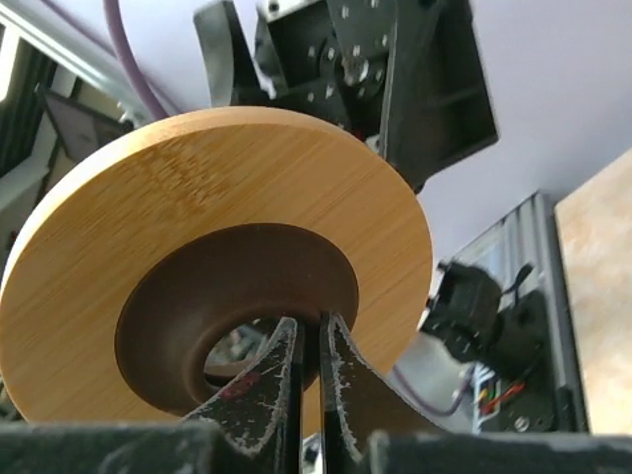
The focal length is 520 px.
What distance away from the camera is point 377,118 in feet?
0.874

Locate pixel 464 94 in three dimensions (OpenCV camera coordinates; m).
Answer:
(0.062, -0.059, 0.216)

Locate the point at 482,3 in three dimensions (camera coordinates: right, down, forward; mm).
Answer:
(209, -293, 650)

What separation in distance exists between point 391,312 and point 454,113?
10.5 cm

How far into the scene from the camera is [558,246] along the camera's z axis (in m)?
0.685

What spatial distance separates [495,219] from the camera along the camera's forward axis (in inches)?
33.21

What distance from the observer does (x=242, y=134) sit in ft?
0.378

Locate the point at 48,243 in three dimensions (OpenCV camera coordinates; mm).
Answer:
(-58, 1, 113)

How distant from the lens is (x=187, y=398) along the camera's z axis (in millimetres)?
141

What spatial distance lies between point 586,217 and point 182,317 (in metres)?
0.650

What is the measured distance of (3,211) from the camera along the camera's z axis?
3.794 metres

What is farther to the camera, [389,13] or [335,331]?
[389,13]

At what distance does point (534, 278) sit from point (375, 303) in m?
0.581

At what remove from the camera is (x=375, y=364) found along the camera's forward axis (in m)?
0.165

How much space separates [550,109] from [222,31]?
0.594 meters

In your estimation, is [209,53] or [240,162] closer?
[240,162]

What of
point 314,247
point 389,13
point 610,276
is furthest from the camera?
point 610,276

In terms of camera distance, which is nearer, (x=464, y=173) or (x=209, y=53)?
(x=209, y=53)

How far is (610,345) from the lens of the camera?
50.1 cm

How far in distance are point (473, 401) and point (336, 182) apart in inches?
22.63

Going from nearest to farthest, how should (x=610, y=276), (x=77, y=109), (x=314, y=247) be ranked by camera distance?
(x=314, y=247), (x=610, y=276), (x=77, y=109)

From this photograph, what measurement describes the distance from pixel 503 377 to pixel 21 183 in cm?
408.0

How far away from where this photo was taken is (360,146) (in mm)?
127
